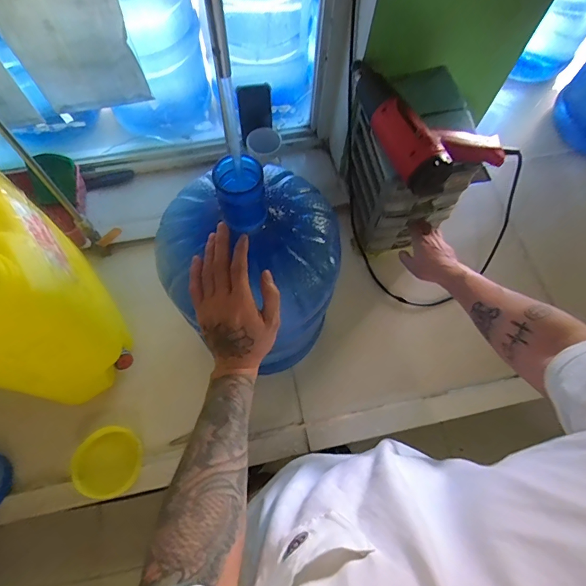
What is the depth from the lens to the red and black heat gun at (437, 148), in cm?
67.3
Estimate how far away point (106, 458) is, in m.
0.724
